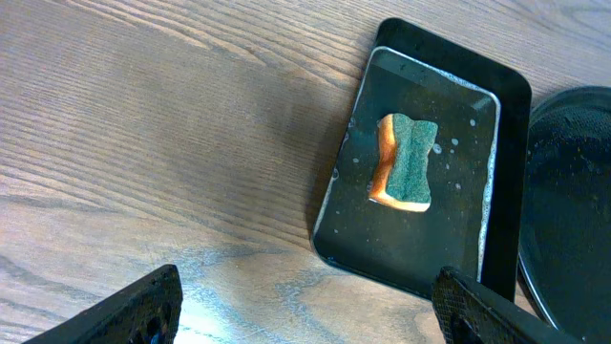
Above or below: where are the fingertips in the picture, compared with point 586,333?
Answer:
above
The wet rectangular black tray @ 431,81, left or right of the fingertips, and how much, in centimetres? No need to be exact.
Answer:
right by 14
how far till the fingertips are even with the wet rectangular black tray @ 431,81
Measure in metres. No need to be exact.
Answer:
0.30
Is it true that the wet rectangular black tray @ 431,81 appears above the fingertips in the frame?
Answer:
yes
